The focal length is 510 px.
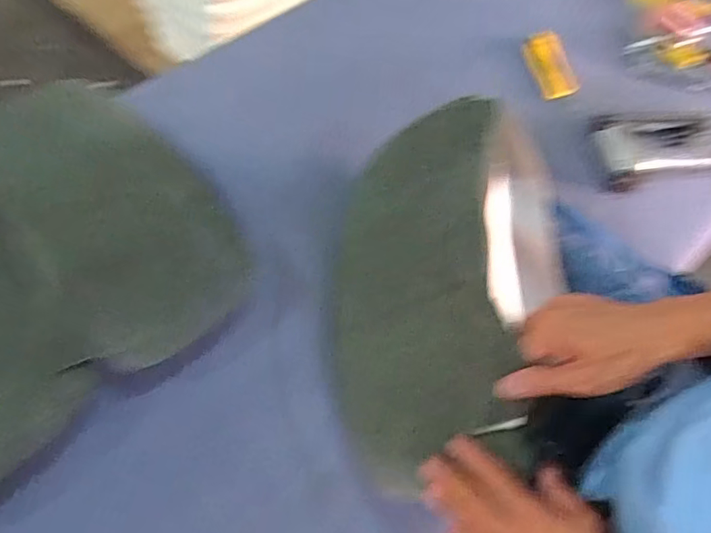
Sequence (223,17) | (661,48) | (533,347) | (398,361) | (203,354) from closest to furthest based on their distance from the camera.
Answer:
(533,347) → (398,361) → (203,354) → (661,48) → (223,17)

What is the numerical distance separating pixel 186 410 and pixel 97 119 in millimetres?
446

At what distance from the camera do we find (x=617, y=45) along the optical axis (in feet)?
2.845

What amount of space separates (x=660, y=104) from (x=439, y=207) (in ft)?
1.695

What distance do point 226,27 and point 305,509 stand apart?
1.314 m

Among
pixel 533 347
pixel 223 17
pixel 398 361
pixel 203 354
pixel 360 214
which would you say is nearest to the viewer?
pixel 533 347

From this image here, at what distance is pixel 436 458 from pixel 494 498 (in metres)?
0.056

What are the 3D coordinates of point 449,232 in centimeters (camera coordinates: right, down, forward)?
(9.2, -3.3, 50.1)

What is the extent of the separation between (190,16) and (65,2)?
2.078ft

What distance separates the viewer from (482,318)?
1.442 feet

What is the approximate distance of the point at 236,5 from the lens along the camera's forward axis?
1.351 metres

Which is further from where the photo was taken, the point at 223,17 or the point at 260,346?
the point at 223,17

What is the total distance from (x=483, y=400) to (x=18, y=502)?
45.6cm

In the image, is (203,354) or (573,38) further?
(573,38)

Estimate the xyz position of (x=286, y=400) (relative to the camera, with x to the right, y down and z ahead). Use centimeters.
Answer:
(-7.7, 14.9, 57.0)

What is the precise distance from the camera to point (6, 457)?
0.509 m

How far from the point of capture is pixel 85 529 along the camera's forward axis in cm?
50.4

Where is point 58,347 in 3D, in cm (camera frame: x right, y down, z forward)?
(-31.3, 8.5, 53.9)

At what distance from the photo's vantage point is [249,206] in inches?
26.82

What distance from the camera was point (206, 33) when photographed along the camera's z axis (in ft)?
4.756

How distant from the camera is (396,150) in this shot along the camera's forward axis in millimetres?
637

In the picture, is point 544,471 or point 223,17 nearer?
point 544,471

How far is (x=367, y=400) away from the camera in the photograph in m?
0.521
